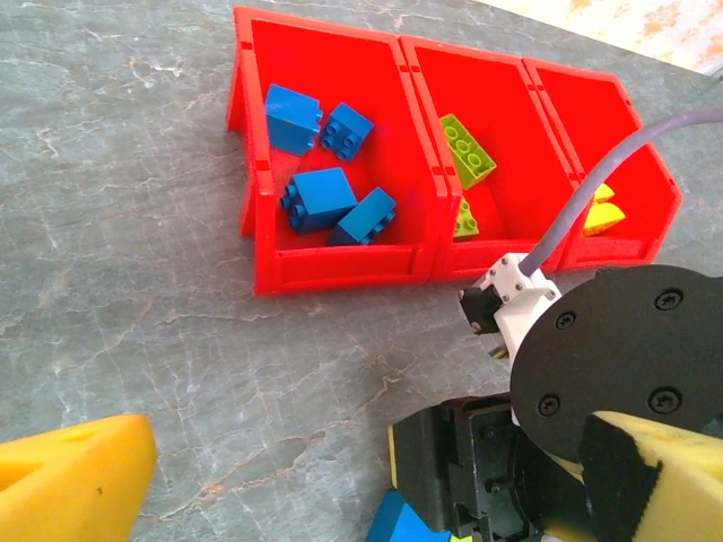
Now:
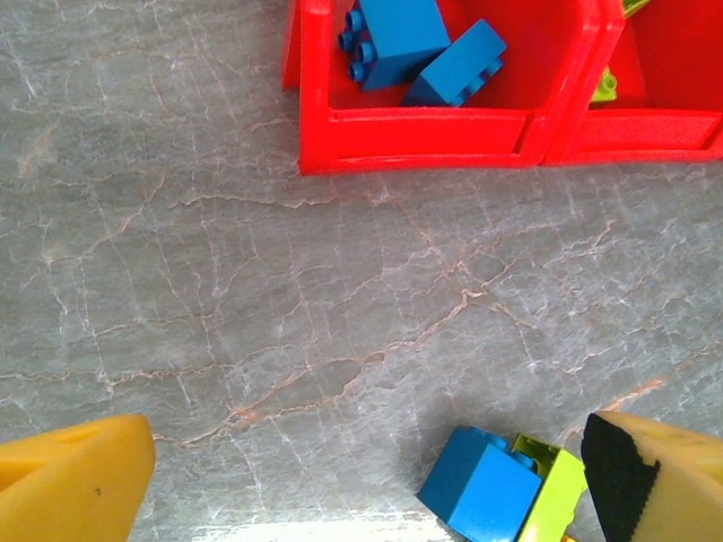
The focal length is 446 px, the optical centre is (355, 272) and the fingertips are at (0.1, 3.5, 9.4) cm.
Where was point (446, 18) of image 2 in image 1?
[355, 187]
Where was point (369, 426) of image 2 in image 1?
[316, 493]
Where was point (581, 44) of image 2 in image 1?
[438, 204]
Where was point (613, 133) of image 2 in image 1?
[476, 257]
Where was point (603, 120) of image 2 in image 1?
[466, 248]
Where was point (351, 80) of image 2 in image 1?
[290, 228]
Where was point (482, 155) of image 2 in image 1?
[386, 276]
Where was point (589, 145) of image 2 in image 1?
[460, 265]
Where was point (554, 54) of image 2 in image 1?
[423, 210]
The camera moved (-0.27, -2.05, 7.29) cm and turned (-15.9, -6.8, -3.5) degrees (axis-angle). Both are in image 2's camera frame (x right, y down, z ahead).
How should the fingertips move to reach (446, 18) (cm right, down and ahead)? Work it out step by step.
Same point in image 1: (355, 187)
Lens distortion: small, but the parallax is too slight for a reliable depth
Depth ≈ 24.7 cm
Right of the camera = (x - centre x) · depth / focal length = (446 - 355) · 24.7 / 446 = 5.0 cm
Down from the camera = (y - centre y) · depth / focal length = (18 - 272) · 24.7 / 446 = -14.1 cm
Offset = (right, down, depth) - fingertips = (5.0, -14.1, 24.7) - (0.1, 3.5, 9.4) = (4.9, -17.6, 15.3) cm
If I closed now, would that point be between the fingertips? no
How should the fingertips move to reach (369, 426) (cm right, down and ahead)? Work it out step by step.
Same point in image 1: (316, 493)
Lens distortion: small
With the camera's turn undone = (316, 493) rotated by (15.9, 6.8, 3.5) degrees = (362, 353)
Shift in y = 353 - 426 = -73 px
Pixels from centre = 353 - 272 = 81 px
Depth = (focal length · move down - pixels from centre · move ahead) / shift = (446 · (-2.05) - 81 · 7.29) / (-73) = (-914.3 - 590.49) / (-73) = -1504.79 / (-73) = 20.6 cm
Right of the camera = (x - centre x) · depth / focal length = (369 - 355) · 20.6 / 446 = 0.6 cm
Down from the camera = (y - centre y) · depth / focal length = (426 - 272) · 20.6 / 446 = 7.1 cm
Offset = (right, down, depth) - fingertips = (0.6, 7.1, 20.6) - (0.1, 3.5, 9.4) = (0.5, 3.6, 11.2) cm
If I closed now, would that point be between the fingertips? no
